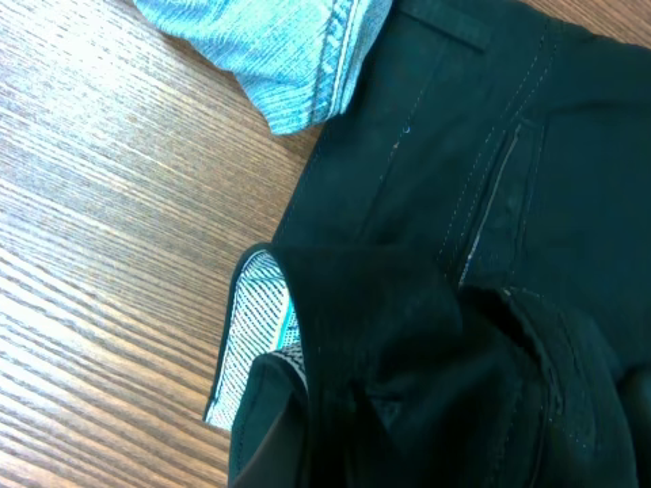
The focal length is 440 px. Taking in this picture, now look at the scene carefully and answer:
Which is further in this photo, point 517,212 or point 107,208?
point 517,212

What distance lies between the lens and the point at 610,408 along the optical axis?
21.8cm

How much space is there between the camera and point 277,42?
0.505 feet

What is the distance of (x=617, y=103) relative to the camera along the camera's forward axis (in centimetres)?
21.6

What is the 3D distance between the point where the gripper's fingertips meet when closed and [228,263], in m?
0.122

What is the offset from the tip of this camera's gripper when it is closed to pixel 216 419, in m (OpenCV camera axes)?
(-0.052, 0.049, 0.113)

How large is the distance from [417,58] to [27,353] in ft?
0.716

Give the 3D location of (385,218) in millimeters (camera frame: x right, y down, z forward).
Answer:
(29, -12, 209)

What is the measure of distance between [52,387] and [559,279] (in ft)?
0.818

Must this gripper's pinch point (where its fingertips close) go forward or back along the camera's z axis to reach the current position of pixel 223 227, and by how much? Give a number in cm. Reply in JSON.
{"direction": "forward", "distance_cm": 10.8}

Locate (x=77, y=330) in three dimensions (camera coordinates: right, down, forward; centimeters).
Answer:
(-11.1, 3.9, 19.8)

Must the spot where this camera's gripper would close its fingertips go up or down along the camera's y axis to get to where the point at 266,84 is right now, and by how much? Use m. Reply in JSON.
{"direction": "up", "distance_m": 0.094}

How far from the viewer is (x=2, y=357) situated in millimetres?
194

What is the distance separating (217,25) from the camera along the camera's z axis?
15.6cm

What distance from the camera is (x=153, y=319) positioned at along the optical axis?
20.3cm

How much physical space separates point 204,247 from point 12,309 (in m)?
0.086

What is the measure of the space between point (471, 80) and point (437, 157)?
0.039 metres

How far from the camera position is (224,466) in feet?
0.712

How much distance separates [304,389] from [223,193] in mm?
133

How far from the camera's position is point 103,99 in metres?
0.189

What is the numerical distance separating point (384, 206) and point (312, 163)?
0.039 meters

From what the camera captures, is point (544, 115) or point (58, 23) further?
point (544, 115)

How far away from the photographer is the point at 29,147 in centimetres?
18.6

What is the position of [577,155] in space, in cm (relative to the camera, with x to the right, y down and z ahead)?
(12.6, -4.4, 21.7)

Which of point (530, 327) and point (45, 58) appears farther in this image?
point (530, 327)
